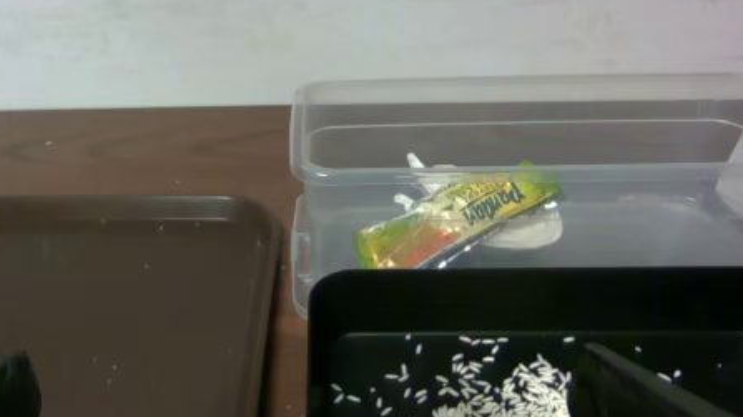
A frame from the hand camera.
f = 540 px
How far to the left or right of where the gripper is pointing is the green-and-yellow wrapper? 113 millimetres to the right
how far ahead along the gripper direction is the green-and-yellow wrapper 244 millimetres
